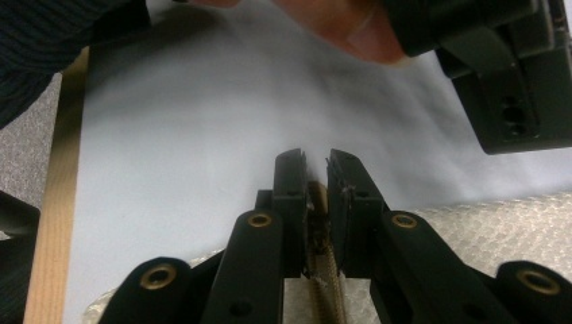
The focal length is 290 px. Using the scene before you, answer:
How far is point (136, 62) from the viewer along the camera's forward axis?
5.42 inches

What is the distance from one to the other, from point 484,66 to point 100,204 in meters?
0.129

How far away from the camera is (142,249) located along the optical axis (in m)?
0.105

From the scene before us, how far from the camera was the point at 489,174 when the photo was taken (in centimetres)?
11.6

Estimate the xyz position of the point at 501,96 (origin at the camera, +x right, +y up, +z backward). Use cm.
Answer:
(5.4, 1.6, -7.2)

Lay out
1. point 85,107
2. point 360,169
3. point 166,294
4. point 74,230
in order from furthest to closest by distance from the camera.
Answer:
point 85,107 → point 74,230 → point 360,169 → point 166,294

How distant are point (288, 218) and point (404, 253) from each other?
28 mm

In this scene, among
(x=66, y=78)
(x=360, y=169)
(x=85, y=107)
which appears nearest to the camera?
(x=360, y=169)

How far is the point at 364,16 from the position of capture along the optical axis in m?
0.067

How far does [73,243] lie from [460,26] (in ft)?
0.432

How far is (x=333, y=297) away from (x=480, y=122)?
0.065 m

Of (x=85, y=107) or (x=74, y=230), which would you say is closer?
(x=74, y=230)

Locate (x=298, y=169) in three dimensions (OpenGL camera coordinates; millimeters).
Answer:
(4, -2, -86)

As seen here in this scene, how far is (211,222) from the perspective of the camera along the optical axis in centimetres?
10.9

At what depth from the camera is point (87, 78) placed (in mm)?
135

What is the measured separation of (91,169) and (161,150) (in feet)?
0.092

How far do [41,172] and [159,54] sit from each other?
845 millimetres

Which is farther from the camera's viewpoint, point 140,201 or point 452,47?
point 140,201

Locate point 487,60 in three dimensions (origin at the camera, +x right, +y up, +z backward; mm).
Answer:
(44, 22, -63)

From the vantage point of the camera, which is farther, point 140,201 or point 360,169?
point 140,201

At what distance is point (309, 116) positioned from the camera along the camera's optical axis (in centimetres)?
12.6

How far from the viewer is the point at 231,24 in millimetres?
147

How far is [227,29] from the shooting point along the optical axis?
146 millimetres
